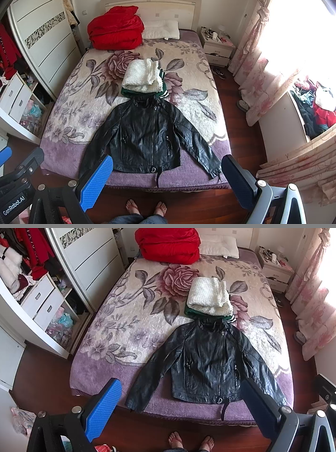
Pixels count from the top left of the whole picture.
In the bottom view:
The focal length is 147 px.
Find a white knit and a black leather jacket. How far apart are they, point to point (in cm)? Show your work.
White knit: pixel (209, 295), depth ≈ 50.1 cm
Black leather jacket: pixel (207, 363), depth ≈ 44.7 cm
Offset across the image ≈ 22.8 cm
Depth offset = 50.1 - 44.7 = 5.4 cm
Straight-line distance = sqrt(offset across the image^2 + depth offset^2) = sqrt(22.8^2 + 5.4^2) = 23.4 cm
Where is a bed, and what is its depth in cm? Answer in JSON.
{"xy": [122, 323], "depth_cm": 54.7}
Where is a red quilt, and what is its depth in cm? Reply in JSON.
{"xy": [170, 239], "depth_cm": 65.2}
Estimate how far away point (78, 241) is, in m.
0.527
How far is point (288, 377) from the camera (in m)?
0.403
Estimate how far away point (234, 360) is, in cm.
44.9
